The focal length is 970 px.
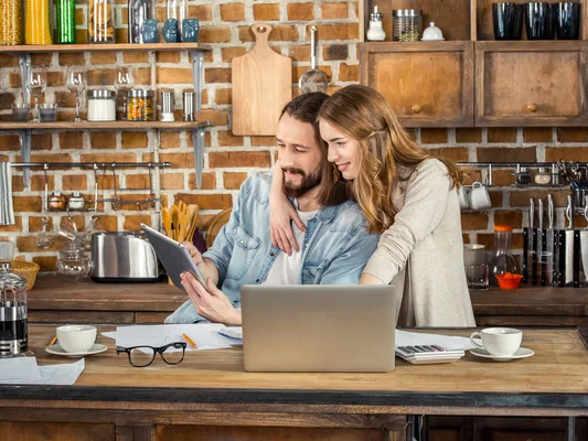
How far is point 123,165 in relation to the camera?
170 inches

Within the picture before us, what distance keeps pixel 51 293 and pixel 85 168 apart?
72cm

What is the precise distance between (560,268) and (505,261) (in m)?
0.23

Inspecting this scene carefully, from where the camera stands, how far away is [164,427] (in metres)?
2.08

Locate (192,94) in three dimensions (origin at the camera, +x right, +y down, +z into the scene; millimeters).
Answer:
(-434, -540, 4173)

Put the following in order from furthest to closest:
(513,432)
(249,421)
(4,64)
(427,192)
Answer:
(4,64), (513,432), (427,192), (249,421)

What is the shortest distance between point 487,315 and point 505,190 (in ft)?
2.63

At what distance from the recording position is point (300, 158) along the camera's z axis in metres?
2.92

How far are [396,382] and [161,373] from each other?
0.52m

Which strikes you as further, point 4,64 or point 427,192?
point 4,64

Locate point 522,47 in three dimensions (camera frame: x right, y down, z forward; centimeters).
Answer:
(92, -70, 391)

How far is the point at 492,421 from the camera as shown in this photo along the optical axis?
3.66m

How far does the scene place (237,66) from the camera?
4.19m

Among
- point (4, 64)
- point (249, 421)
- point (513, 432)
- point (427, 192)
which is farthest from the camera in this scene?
point (4, 64)

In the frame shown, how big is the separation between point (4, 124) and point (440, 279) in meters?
2.15

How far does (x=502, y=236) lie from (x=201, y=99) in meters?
1.43

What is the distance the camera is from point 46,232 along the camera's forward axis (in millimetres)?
4385

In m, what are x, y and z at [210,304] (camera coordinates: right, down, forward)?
(-0.21, 0.21, 2.47)

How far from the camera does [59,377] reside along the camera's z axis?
2.13 meters

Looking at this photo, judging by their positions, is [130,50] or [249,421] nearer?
[249,421]

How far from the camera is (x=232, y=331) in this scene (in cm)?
254

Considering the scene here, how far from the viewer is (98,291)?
3885 millimetres
